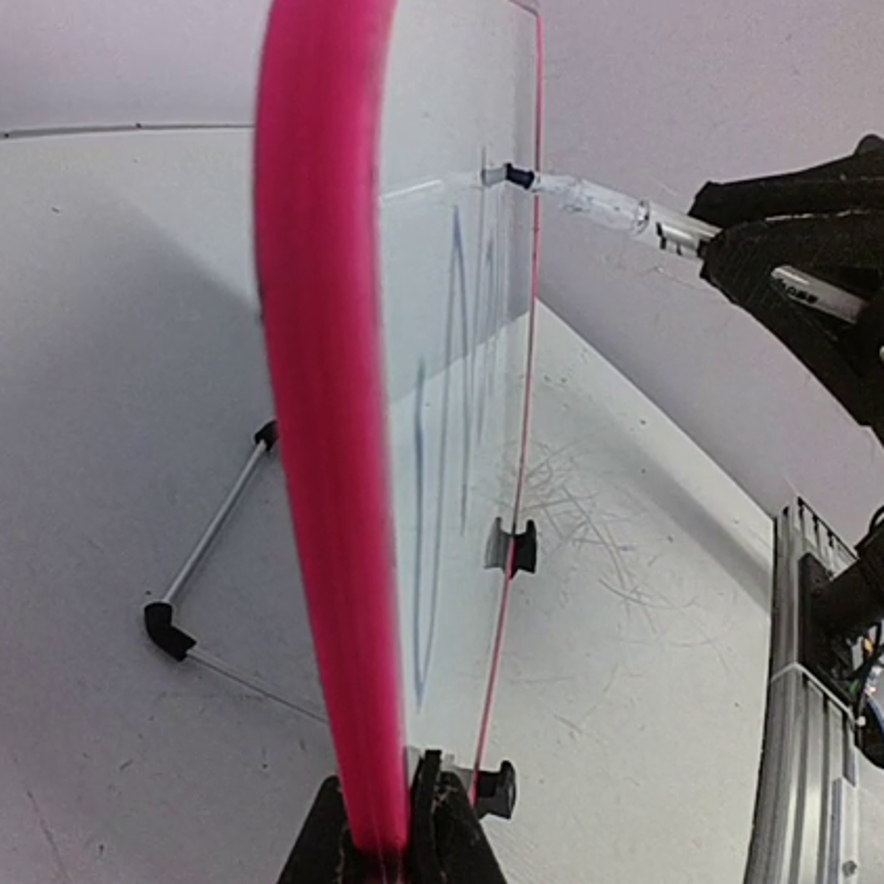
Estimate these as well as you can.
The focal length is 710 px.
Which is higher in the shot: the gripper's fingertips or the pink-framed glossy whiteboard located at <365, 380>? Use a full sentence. The pink-framed glossy whiteboard located at <365, 380> is higher in the shot.
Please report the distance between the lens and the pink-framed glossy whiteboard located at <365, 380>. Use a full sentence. Looking through the camera, the pink-framed glossy whiteboard located at <365, 380> is about 4 cm away.
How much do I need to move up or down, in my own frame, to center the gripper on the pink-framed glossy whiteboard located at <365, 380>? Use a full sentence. The gripper's vertical error to the pink-framed glossy whiteboard located at <365, 380>, expressed in its own frame, is 7 cm up.
